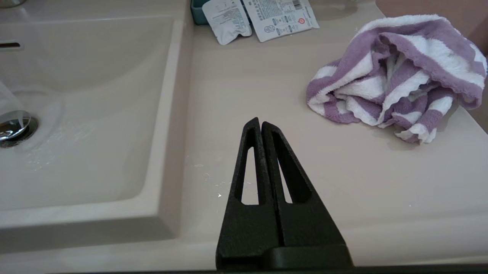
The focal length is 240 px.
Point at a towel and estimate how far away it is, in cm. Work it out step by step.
Pixel: (396, 76)
Opposite edges: (353, 37), (438, 123)
Apparent size = √((438 − 353)² + (123 − 37)²) = 121 px
Physical size ≈ 13.3 cm
Distance = focal length × physical size / apparent size = 240 × 13.3 / 121 = 26.4 cm
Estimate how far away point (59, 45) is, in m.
0.381
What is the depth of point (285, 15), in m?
0.407
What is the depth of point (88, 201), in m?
0.279
